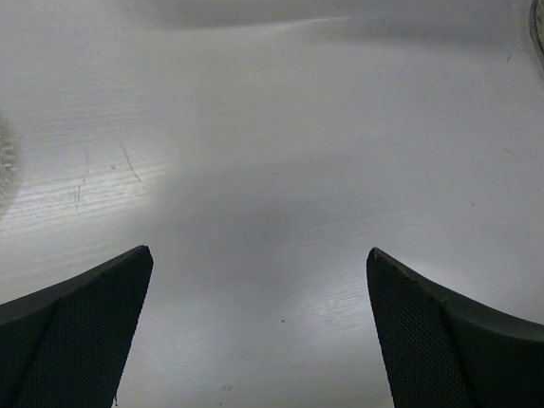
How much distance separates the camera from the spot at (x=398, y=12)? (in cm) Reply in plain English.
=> The camera sees the spot at (x=398, y=12) at a depth of 35.6cm.
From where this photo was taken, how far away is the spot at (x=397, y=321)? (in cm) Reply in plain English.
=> The camera sees the spot at (x=397, y=321) at a depth of 11.0cm.
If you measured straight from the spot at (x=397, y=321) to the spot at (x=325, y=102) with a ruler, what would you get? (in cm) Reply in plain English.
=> Measured point to point, the spot at (x=397, y=321) and the spot at (x=325, y=102) are 26.2cm apart.
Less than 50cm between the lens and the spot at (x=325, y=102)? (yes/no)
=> Yes.
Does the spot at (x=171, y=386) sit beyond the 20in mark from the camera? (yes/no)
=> No.
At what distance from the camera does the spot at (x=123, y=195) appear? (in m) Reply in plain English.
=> The z-distance from the camera to the spot at (x=123, y=195) is 0.296m.
